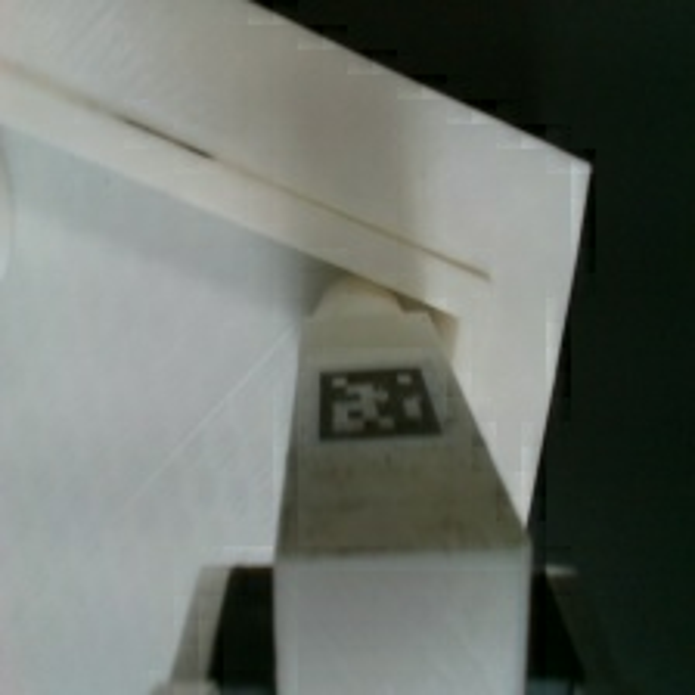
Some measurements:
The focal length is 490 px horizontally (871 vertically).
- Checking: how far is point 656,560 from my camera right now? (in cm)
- 16.6 cm
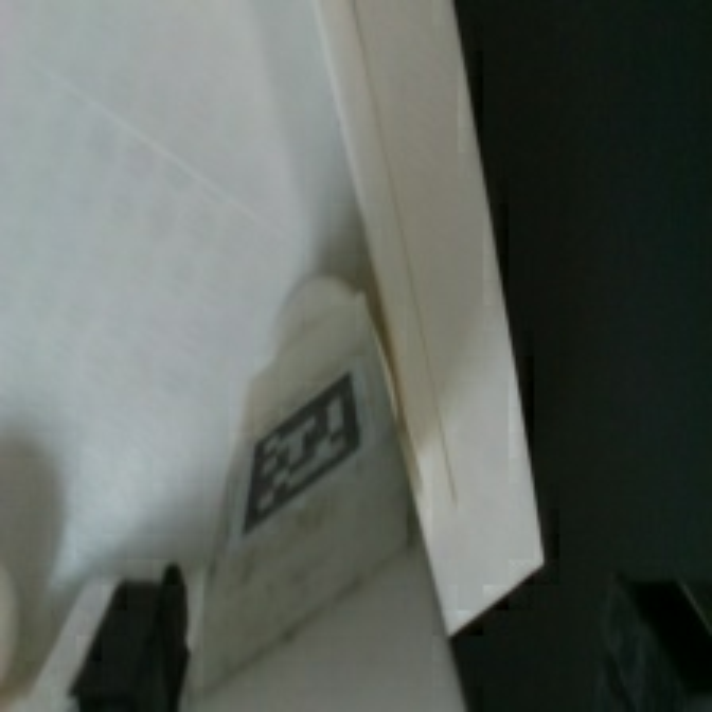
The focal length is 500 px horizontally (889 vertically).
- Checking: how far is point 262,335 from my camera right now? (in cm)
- 14.6 cm
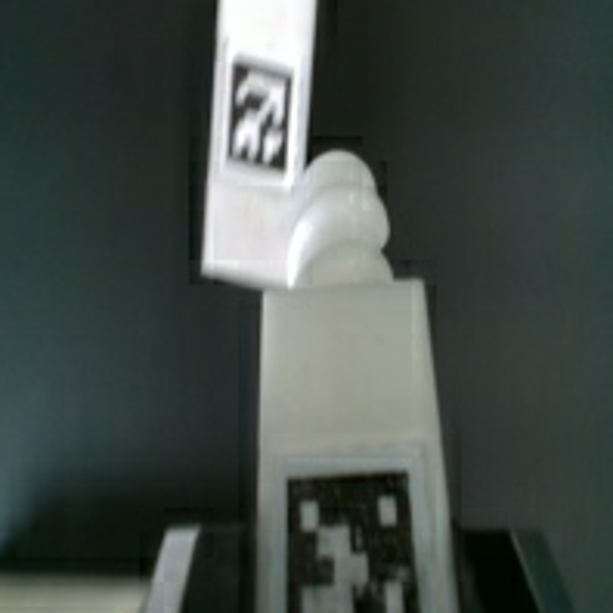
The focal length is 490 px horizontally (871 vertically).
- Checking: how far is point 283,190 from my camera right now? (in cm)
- 15.9 cm
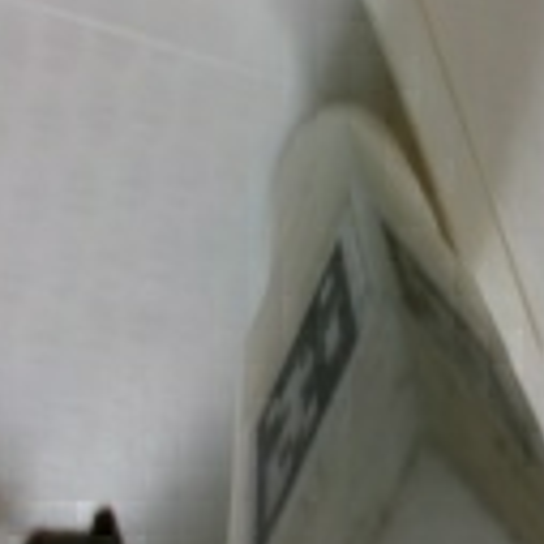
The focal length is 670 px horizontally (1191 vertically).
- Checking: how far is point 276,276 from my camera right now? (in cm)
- 11.7 cm
